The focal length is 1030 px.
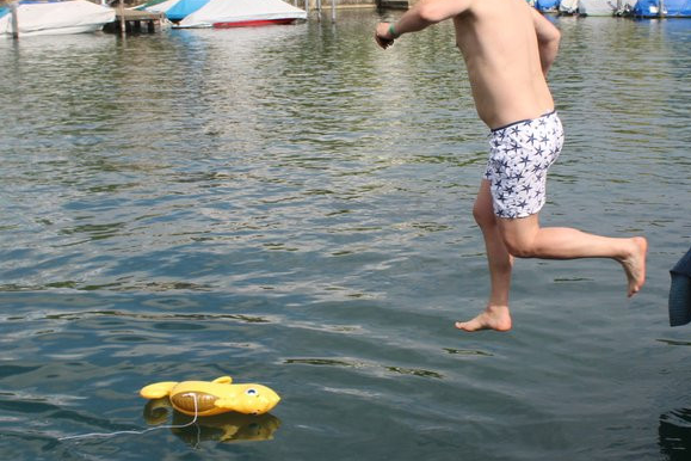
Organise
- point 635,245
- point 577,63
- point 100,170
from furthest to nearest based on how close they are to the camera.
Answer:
1. point 577,63
2. point 100,170
3. point 635,245

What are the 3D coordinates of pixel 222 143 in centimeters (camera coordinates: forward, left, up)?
(2083, 246, 175)

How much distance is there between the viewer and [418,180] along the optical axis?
648 inches

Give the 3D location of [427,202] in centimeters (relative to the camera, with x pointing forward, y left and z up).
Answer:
(1484, -120, 41)

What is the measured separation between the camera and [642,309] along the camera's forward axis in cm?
986

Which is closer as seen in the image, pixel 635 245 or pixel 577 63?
pixel 635 245

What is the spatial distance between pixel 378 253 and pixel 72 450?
547 centimetres

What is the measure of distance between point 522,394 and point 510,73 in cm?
276

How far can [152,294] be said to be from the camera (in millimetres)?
10833

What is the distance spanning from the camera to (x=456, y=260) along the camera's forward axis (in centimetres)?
1170

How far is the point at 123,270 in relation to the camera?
11.8m

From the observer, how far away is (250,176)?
17234 millimetres

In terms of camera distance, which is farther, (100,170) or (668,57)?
(668,57)

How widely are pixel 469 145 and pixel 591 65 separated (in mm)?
19171

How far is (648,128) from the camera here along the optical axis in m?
21.7

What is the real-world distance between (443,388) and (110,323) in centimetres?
350

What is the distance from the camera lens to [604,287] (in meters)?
10.6

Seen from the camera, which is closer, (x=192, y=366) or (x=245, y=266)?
(x=192, y=366)

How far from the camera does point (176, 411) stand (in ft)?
25.5

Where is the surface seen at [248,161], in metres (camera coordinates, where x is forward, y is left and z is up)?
(18.64, 1.73, 1.24)

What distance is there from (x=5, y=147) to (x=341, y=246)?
10876 millimetres

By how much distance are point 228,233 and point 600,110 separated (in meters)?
14.3

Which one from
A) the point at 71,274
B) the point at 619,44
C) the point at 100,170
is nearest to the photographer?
the point at 71,274
